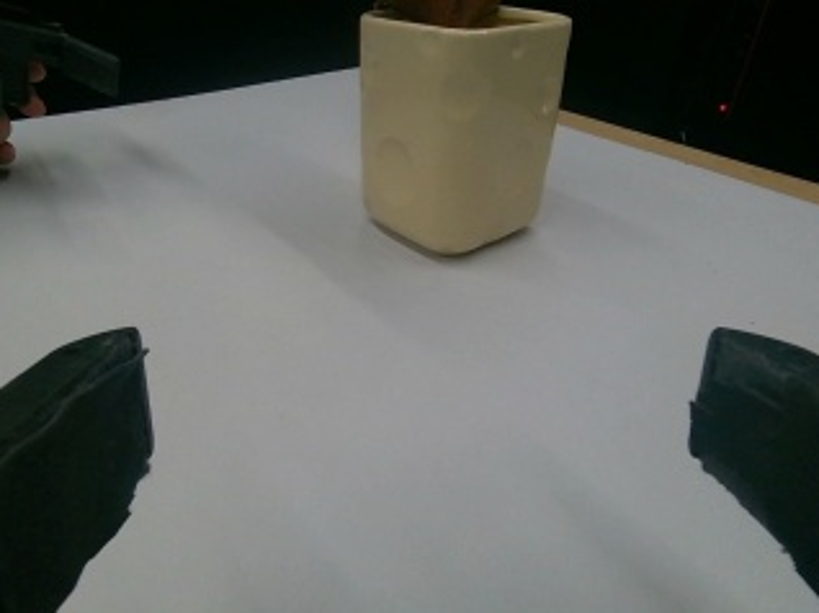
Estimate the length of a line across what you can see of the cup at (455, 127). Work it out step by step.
Physical size ~ 9.6 cm
Opposite edges: (361, 127), (555, 127)
Size in the image = 555 - 361 = 194 px
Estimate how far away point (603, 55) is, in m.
1.50
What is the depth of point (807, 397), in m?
0.07
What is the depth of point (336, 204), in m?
0.35
